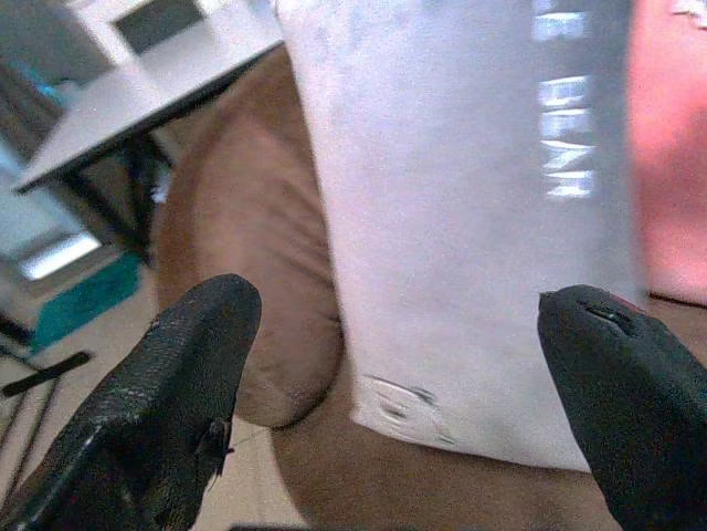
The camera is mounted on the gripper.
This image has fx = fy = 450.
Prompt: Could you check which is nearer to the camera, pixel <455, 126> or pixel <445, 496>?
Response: Pixel <455, 126>.

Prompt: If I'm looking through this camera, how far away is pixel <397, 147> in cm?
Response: 27.3 cm.

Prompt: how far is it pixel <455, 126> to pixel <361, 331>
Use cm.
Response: 18.2 cm.

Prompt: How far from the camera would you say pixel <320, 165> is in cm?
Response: 33.1 cm.

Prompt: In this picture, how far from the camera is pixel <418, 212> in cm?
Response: 28.4 cm.

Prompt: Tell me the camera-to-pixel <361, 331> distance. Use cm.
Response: 36.6 cm.

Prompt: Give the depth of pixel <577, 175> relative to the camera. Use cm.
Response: 24.8 cm.

